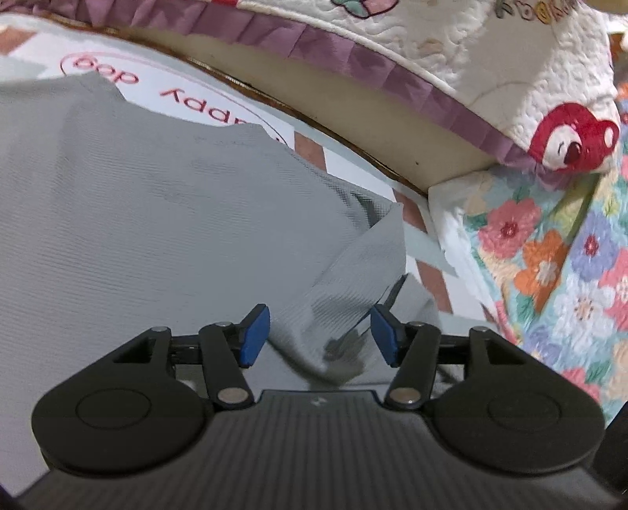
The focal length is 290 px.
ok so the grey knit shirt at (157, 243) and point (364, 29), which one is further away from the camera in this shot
point (364, 29)
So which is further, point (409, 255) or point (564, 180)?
point (564, 180)
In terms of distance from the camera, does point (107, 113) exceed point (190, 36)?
no
